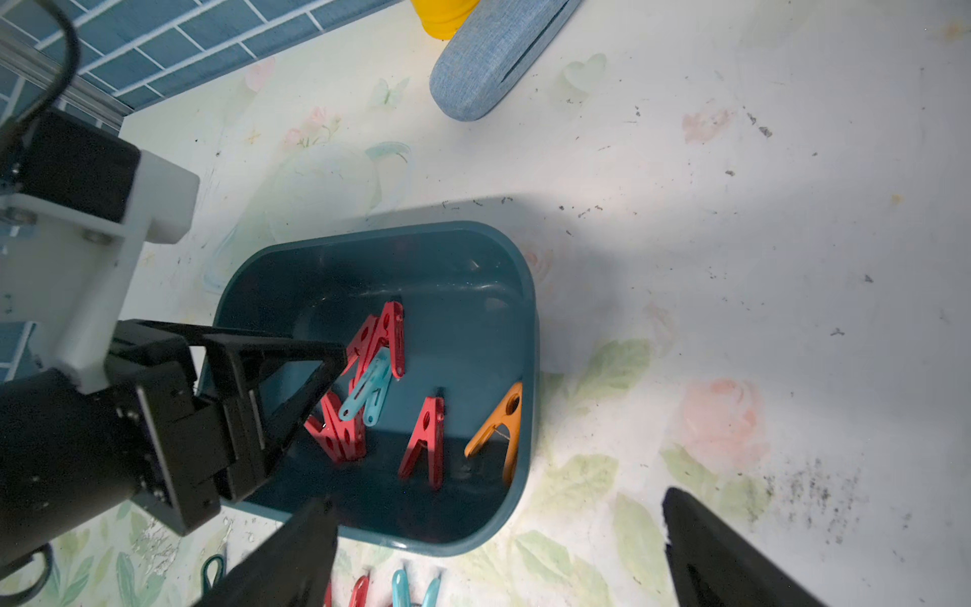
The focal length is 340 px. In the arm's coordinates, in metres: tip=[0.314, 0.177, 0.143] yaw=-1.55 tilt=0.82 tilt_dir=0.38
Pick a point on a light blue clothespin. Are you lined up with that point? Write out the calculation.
Light blue clothespin: at (369, 393)
Going straight down, the gripper lands at: (566, 462)
Error right in the picture: about -0.145 m
Error up in the picture: about 0.042 m
Picture right, in the arm's axes = (cos(yaw), sin(yaw)) = (cos(-1.55), sin(-1.55)) = (0.021, -1.000)
Picture up, in the arm's axes = (-sin(yaw), cos(yaw)) = (1.000, 0.021)
Move = error right * picture right + error up * picture up = -0.145 * (0.021, -1.000) + 0.042 * (1.000, 0.021) = (0.039, 0.146) m
Goal = tip + move = (0.314, 0.177) + (0.039, 0.146) = (0.353, 0.323) m
Distance to move = sqrt(0.039^2 + 0.146^2) = 0.151 m
Lined up (within 0.02 m)? 0.151 >= 0.02, so no
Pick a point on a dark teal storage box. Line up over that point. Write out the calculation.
Dark teal storage box: at (305, 289)
Going straight down, the gripper lands at: (566, 462)
Error right in the picture: about -0.212 m
Error up in the picture: about 0.124 m
Picture right, in the arm's axes = (cos(yaw), sin(yaw)) = (cos(-1.55), sin(-1.55)) = (0.021, -1.000)
Picture up, in the arm's axes = (-sin(yaw), cos(yaw)) = (1.000, 0.021)
Move = error right * picture right + error up * picture up = -0.212 * (0.021, -1.000) + 0.124 * (1.000, 0.021) = (0.120, 0.215) m
Goal = tip + move = (0.314, 0.177) + (0.120, 0.215) = (0.434, 0.392) m
Distance to move = sqrt(0.120^2 + 0.215^2) = 0.246 m
Lined up before the move (within 0.02 m)? 0.246 >= 0.02, so no
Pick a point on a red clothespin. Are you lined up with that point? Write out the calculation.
Red clothespin: at (430, 426)
Going straight down, the gripper lands at: (566, 462)
Error right in the picture: about -0.090 m
Error up in the picture: about 0.019 m
Picture right, in the arm's axes = (cos(yaw), sin(yaw)) = (cos(-1.55), sin(-1.55)) = (0.021, -1.000)
Picture up, in the arm's axes = (-sin(yaw), cos(yaw)) = (1.000, 0.021)
Move = error right * picture right + error up * picture up = -0.090 * (0.021, -1.000) + 0.019 * (1.000, 0.021) = (0.017, 0.090) m
Goal = tip + move = (0.314, 0.177) + (0.017, 0.090) = (0.331, 0.267) m
Distance to move = sqrt(0.017^2 + 0.090^2) = 0.092 m
Lined up (within 0.02 m)? 0.092 >= 0.02, so no
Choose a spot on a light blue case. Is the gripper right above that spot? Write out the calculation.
Light blue case: at (507, 32)
Going straight down, the gripper lands at: (566, 462)
Error right in the picture: about -0.022 m
Error up in the picture: about 0.296 m
Picture right, in the arm's axes = (cos(yaw), sin(yaw)) = (cos(-1.55), sin(-1.55)) = (0.021, -1.000)
Picture up, in the arm's axes = (-sin(yaw), cos(yaw)) = (1.000, 0.021)
Move = error right * picture right + error up * picture up = -0.022 * (0.021, -1.000) + 0.296 * (1.000, 0.021) = (0.296, 0.028) m
Goal = tip + move = (0.314, 0.177) + (0.296, 0.028) = (0.610, 0.205) m
Distance to move = sqrt(0.296^2 + 0.028^2) = 0.297 m
Lined up (within 0.02 m)? 0.297 >= 0.02, so no
